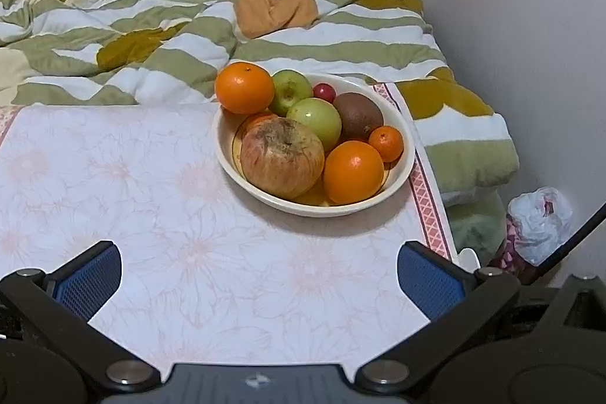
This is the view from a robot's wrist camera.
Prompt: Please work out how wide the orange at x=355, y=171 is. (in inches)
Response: 2.1 in

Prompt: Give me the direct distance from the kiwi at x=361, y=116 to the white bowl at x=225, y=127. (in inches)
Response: 5.4 in

